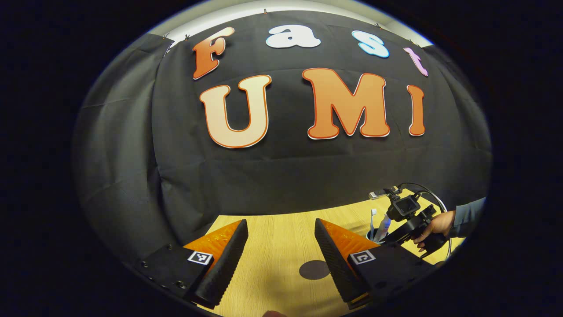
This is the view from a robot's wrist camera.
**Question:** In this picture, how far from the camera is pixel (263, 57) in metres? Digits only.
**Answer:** 0.418

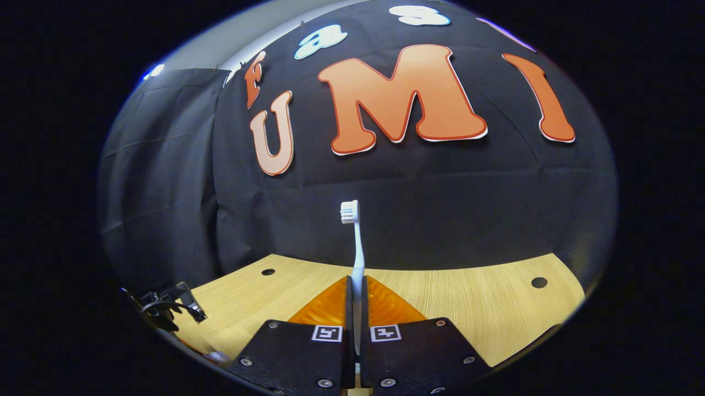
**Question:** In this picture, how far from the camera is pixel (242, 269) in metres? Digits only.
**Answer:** 0.586

